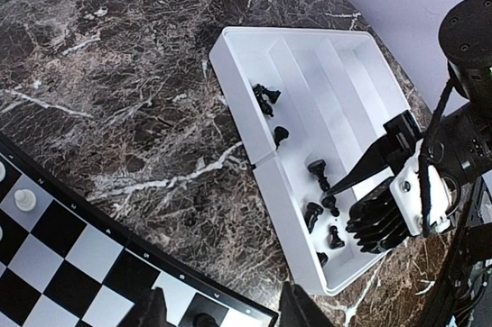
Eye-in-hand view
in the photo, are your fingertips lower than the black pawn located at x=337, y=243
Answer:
Yes
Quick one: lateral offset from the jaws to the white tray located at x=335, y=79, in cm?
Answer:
14.8 cm right
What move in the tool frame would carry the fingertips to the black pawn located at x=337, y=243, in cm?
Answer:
11.7 cm right / 12.4 cm down / 15.2 cm forward
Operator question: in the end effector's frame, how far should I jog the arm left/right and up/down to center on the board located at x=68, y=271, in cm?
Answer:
10.8 cm left / 7.7 cm down
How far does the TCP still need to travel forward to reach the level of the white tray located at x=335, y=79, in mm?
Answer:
309 mm
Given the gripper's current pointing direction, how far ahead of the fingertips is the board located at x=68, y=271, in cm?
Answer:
7.0 cm
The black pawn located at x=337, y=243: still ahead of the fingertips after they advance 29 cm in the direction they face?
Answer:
No
